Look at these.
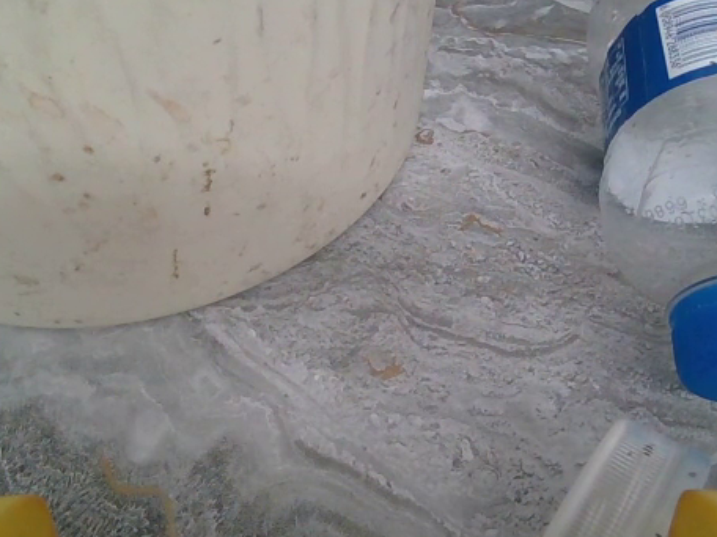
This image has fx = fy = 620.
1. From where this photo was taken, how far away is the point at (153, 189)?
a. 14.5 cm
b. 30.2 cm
a. 14.5 cm
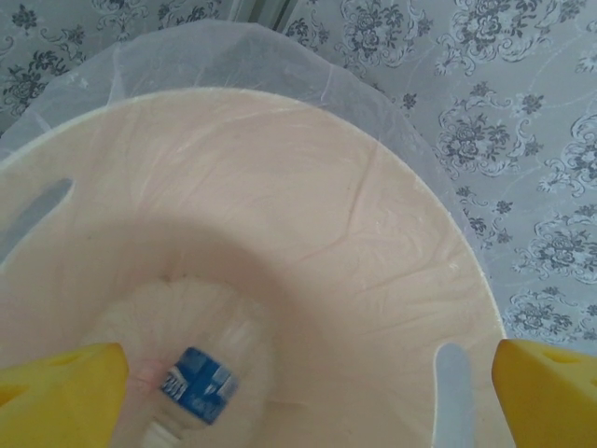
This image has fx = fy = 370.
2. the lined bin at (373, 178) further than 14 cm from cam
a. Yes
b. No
a. Yes
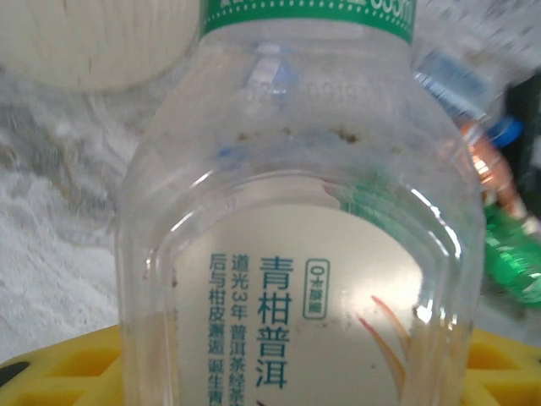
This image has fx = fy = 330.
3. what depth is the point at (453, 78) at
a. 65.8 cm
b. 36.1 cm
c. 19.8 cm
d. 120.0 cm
b. 36.1 cm
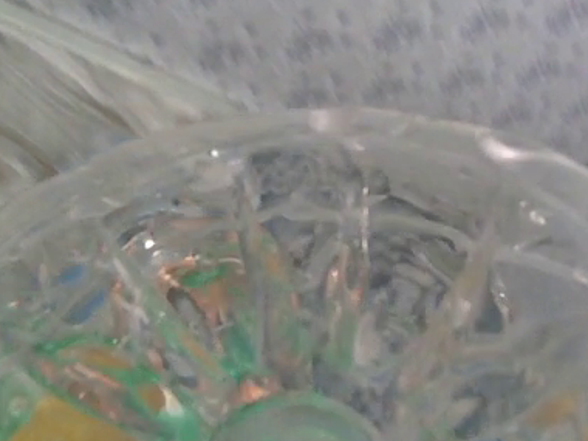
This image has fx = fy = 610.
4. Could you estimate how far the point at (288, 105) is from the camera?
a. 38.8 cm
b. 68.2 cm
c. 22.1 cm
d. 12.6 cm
b. 68.2 cm
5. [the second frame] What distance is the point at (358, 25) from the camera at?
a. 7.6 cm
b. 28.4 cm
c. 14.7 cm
b. 28.4 cm
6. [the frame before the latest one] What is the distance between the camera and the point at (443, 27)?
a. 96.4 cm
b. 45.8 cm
b. 45.8 cm
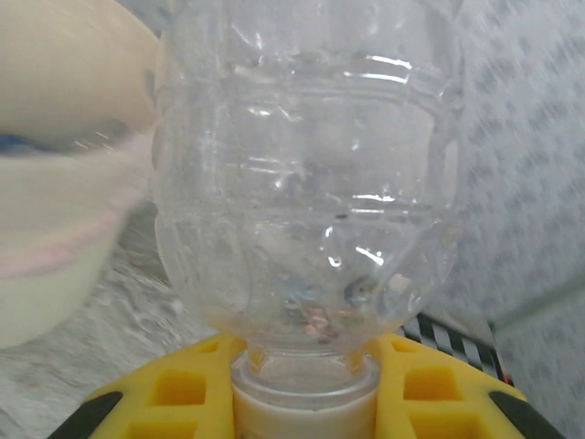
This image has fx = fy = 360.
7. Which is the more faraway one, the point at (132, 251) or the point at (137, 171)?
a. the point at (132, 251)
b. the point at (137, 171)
a. the point at (132, 251)
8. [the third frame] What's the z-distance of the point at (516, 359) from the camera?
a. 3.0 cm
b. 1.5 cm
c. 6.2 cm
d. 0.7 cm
c. 6.2 cm
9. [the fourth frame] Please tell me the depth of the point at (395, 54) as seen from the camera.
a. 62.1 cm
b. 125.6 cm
a. 62.1 cm
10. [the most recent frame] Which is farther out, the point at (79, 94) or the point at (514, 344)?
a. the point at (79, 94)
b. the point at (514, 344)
b. the point at (514, 344)
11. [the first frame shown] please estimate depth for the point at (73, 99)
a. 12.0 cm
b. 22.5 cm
a. 12.0 cm
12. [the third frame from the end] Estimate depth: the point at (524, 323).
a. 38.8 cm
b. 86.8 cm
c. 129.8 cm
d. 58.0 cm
a. 38.8 cm
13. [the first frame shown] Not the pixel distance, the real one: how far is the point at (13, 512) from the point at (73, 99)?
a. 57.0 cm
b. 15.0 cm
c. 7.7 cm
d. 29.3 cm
c. 7.7 cm
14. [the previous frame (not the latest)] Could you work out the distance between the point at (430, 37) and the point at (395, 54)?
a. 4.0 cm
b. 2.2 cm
a. 4.0 cm
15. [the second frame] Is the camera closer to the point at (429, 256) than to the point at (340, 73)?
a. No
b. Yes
a. No
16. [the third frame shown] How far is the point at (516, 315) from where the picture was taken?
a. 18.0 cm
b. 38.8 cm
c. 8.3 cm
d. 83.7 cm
b. 38.8 cm
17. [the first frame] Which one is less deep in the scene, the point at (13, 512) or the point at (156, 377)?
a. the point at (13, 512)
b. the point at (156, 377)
a. the point at (13, 512)
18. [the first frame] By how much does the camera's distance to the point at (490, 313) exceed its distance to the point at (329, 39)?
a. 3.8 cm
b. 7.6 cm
a. 3.8 cm
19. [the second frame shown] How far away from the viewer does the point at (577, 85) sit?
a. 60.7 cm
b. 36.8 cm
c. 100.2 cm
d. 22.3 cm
d. 22.3 cm
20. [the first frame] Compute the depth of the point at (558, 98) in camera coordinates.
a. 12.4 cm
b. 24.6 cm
b. 24.6 cm
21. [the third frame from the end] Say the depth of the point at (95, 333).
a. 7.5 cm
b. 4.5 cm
a. 7.5 cm
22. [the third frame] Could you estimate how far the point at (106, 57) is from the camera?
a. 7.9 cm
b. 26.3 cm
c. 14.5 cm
b. 26.3 cm
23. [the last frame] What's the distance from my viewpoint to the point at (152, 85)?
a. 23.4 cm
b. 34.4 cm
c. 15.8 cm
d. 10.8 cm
b. 34.4 cm
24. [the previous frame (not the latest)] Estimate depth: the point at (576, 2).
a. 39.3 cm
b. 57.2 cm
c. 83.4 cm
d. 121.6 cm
b. 57.2 cm
